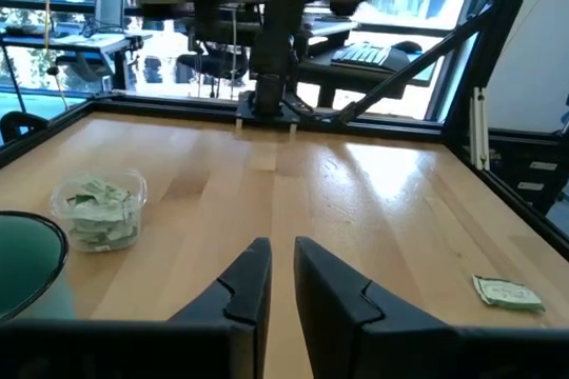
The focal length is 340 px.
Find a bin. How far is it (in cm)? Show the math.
Pixel: (98, 214)
Opposite edges: (51, 211), (141, 211)
Size in the image = 141 − 51 = 90 px
Real size ≈ 7.7 cm
Depth = focal length × real size ÷ size in the image = 340 × 7.7 ÷ 90 = 29.1 cm
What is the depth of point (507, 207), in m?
0.46
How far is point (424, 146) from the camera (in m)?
0.63
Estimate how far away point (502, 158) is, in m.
0.67
